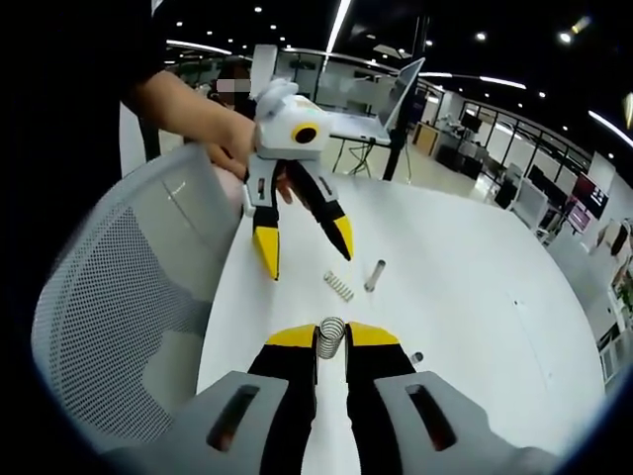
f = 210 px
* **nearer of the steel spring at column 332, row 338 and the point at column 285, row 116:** the steel spring at column 332, row 338
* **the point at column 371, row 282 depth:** 11.4 inches
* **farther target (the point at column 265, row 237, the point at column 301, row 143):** the point at column 301, row 143
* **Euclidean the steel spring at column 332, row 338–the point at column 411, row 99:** 27.4 inches
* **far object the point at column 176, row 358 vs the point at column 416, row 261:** the point at column 416, row 261
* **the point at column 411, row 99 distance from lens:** 20.8 inches
